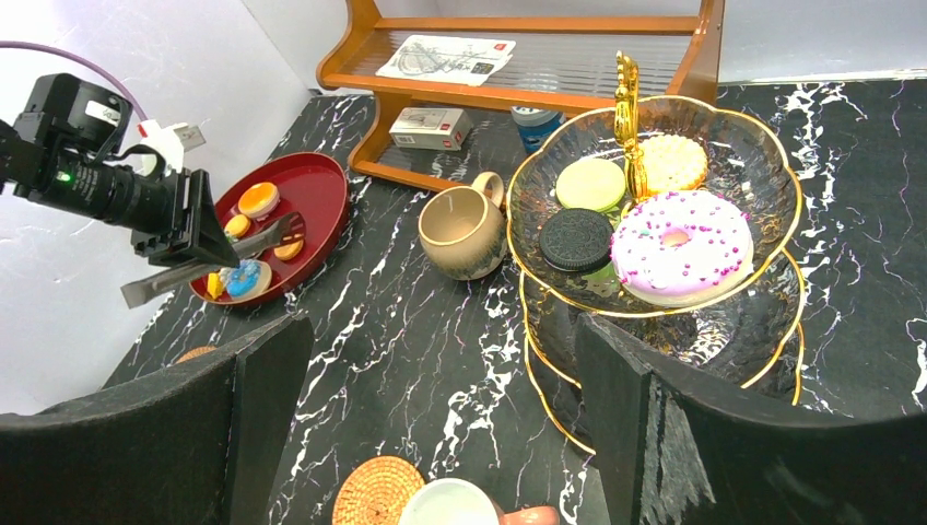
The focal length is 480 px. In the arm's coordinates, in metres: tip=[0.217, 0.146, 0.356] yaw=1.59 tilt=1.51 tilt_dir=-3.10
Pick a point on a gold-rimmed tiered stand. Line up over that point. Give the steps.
Gold-rimmed tiered stand: pixel (525, 186)
Where the gripper would land: (595, 504)
Error right in the picture ≈ 0.014 m, ignoring height (the point only appears left of the landing spot because of the viewpoint)
Error up in the picture ≈ 0.153 m
Picture right, in the arm's axes = (cos(yaw), sin(yaw)) = (cos(1.59), sin(1.59)) = (-0.019, 1.000)
Picture up, in the arm's axes = (-sin(yaw), cos(yaw)) = (-1.000, -0.019)
Move = error right · picture right + error up · picture up = 0.014 · (-0.019, 1.000) + 0.153 · (-1.000, -0.019) = (-0.153, 0.011) m
Target = tip + move = (0.217, 0.146) + (-0.153, 0.011) = (0.064, 0.157) m
Distance to move = √((-0.153)² + 0.011²) = 0.153 m
Lined up to begin with (within 0.02 m)? 0.153 ≥ 0.02, so no
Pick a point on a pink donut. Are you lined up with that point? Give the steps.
Pink donut: pixel (680, 243)
Where the gripper would land: (595, 504)
Error right in the picture ≈ 0.090 m
Error up in the picture ≈ 0.072 m
Picture right, in the arm's axes = (cos(yaw), sin(yaw)) = (cos(1.59), sin(1.59)) = (-0.019, 1.000)
Picture up, in the arm's axes = (-sin(yaw), cos(yaw)) = (-1.000, -0.019)
Move = error right · picture right + error up · picture up = 0.090 · (-0.019, 1.000) + 0.072 · (-1.000, -0.019) = (-0.074, 0.089) m
Target = tip + move = (0.217, 0.146) + (-0.074, 0.089) = (0.143, 0.235) m
Distance to move = √((-0.074)² + 0.089²) = 0.116 m
Lined up (within 0.02 m)? 0.116 ≥ 0.02, so no
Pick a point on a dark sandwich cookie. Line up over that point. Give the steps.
Dark sandwich cookie: pixel (575, 238)
Where the gripper would land: (595, 504)
Error right in the picture ≈ 0.039 m, ignoring height (the point only appears left of the landing spot because of the viewpoint)
Error up in the picture ≈ 0.106 m
Picture right, in the arm's axes = (cos(yaw), sin(yaw)) = (cos(1.59), sin(1.59)) = (-0.019, 1.000)
Picture up, in the arm's axes = (-sin(yaw), cos(yaw)) = (-1.000, -0.019)
Move = error right · picture right + error up · picture up = 0.039 · (-0.019, 1.000) + 0.106 · (-1.000, -0.019) = (-0.107, 0.037) m
Target = tip + move = (0.217, 0.146) + (-0.107, 0.037) = (0.110, 0.183) m
Distance to move = √((-0.107)² + 0.037²) = 0.113 m
Lined up to begin with (within 0.02 m)? 0.113 ≥ 0.02, so no
